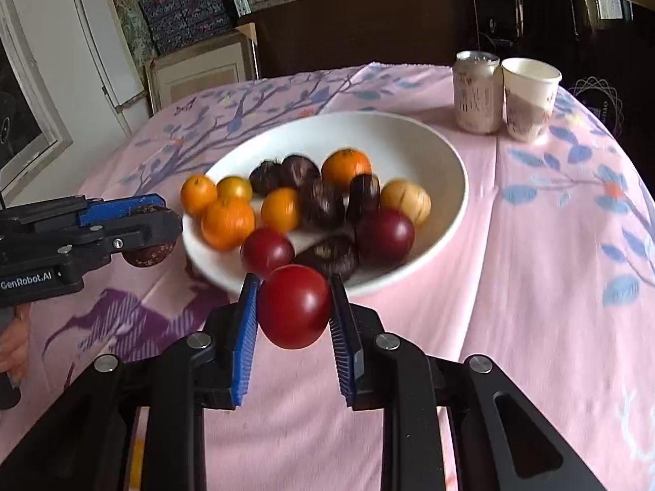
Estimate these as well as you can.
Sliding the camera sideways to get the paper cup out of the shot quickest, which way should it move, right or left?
left

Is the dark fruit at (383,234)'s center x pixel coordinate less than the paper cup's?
yes

